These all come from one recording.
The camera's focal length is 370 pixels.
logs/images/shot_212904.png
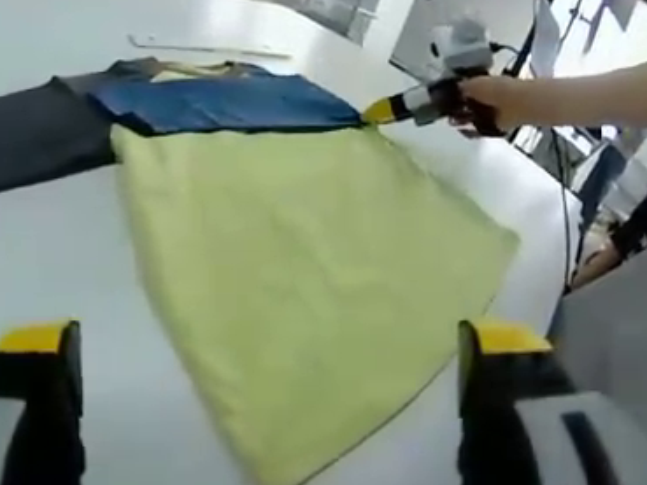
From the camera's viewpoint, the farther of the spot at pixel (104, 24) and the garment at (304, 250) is the spot at pixel (104, 24).
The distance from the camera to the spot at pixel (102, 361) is 13.9 cm.
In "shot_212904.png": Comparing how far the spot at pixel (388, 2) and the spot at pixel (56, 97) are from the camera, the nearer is the spot at pixel (56, 97).
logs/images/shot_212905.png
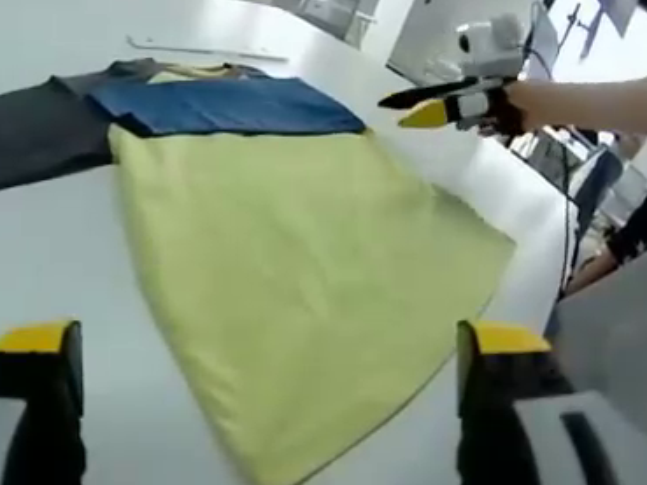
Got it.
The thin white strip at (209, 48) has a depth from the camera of 50.1 cm.
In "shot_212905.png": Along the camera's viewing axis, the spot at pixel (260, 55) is 57.2 cm out.
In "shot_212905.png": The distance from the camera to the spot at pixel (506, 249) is 38.6 cm.
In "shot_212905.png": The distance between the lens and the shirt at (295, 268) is 23.5 cm.
